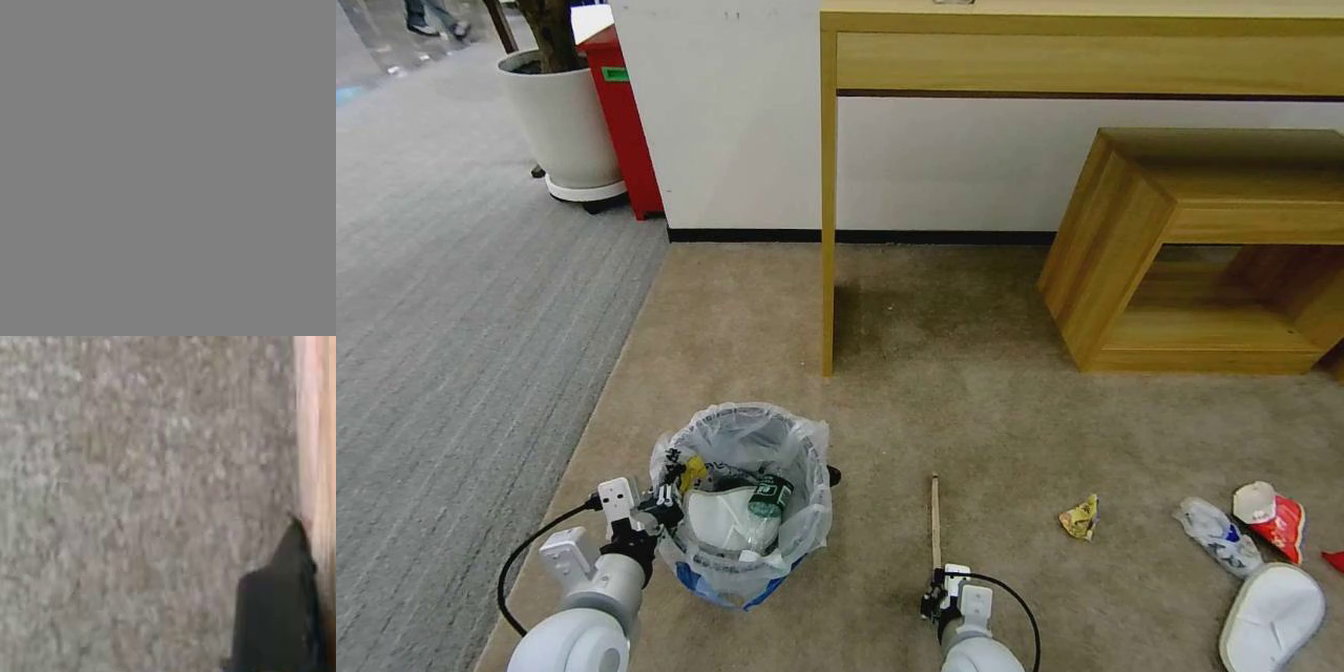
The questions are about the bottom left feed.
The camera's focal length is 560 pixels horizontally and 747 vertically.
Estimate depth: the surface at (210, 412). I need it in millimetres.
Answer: 150
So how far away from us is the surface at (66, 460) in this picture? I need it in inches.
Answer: 6.2
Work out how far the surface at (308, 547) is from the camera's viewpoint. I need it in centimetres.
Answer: 12.2
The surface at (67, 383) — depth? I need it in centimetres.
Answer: 16.3
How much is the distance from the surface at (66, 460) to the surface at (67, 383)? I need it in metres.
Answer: 0.017
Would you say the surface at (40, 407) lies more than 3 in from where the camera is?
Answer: yes
